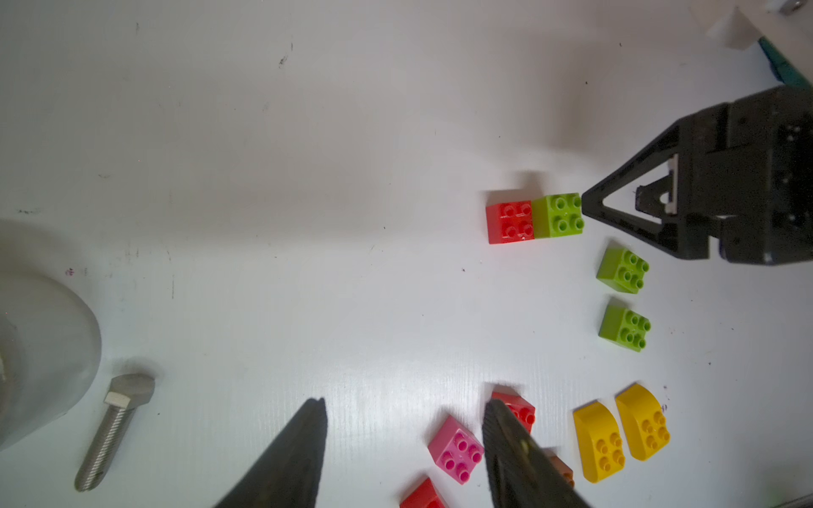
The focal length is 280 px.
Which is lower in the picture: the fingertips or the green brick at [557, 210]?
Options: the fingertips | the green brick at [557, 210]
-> the fingertips
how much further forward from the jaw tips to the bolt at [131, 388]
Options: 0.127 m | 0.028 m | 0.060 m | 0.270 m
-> 0.060 m
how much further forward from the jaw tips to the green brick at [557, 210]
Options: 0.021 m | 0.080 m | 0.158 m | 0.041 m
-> 0.158 m
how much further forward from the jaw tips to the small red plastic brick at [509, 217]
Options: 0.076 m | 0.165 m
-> 0.165 m
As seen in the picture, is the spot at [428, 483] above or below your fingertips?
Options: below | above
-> below
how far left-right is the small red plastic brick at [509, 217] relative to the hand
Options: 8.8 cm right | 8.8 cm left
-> 8.8 cm right
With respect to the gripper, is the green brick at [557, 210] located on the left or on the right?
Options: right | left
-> right
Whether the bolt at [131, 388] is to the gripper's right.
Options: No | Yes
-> No
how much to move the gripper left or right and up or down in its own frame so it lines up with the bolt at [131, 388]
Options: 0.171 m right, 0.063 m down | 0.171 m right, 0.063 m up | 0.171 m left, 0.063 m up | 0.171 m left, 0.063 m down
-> 0.171 m left, 0.063 m down
